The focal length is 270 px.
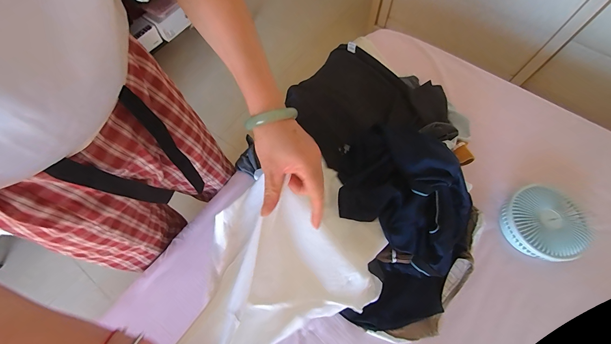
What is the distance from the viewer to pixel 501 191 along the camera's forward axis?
760mm

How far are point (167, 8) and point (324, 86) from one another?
3.081 feet

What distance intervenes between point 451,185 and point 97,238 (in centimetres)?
73.1

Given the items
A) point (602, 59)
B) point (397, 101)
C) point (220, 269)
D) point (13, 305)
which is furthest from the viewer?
point (602, 59)

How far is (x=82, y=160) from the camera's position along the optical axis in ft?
1.174

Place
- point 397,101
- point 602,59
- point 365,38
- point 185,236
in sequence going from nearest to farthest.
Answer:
point 185,236 → point 397,101 → point 365,38 → point 602,59

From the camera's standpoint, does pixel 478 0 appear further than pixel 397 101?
Yes

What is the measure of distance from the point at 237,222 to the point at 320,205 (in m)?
0.163

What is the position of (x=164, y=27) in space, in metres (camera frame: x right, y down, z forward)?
(-0.681, -0.696, 1.308)

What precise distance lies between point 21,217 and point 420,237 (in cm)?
66.5

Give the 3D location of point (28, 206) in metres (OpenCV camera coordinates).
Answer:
(-0.366, 0.046, 0.358)

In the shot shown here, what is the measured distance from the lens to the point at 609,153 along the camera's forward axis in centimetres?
80.7

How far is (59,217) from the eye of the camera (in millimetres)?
407

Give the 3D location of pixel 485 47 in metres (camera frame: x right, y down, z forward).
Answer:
(0.846, -0.585, 1.270)

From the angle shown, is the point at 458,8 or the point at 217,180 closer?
the point at 217,180

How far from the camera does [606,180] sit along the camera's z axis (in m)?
0.771

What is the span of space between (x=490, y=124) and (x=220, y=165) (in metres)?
0.820

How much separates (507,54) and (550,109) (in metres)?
0.515

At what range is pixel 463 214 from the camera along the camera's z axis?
0.631m

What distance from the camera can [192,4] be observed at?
311mm

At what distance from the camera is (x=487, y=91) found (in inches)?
34.87

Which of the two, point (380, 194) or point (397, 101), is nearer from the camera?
point (380, 194)

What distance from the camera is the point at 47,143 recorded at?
0.249 metres
